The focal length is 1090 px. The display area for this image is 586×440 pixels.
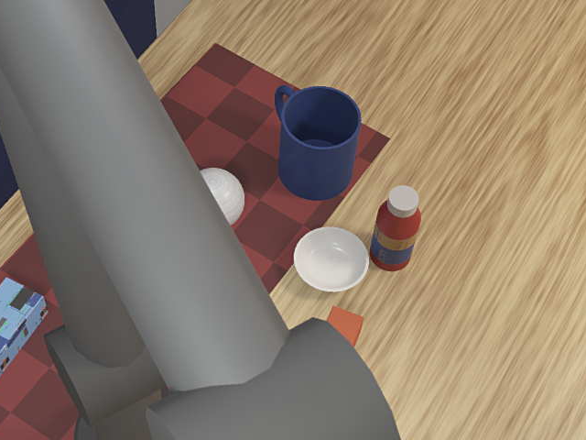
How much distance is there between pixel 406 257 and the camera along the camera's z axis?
1142 mm

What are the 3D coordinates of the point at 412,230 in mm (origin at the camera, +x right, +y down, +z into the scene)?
(120, 11, 1099)

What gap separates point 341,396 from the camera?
470 mm

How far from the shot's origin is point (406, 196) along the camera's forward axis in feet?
3.550

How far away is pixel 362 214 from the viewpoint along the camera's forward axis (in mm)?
1197

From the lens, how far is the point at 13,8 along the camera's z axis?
20.75 inches

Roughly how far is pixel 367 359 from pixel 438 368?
2.83 inches

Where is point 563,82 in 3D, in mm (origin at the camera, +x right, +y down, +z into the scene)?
(327, -165, 1314)

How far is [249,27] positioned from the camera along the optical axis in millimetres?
1336

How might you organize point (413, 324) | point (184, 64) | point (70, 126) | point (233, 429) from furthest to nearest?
1. point (184, 64)
2. point (413, 324)
3. point (70, 126)
4. point (233, 429)

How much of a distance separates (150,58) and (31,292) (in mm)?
354

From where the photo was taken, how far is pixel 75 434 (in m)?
1.010

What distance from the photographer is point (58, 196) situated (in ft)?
2.236

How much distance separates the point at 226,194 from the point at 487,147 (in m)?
0.325

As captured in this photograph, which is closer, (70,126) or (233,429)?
(233,429)

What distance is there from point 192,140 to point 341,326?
298mm

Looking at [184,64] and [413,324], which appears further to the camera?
[184,64]
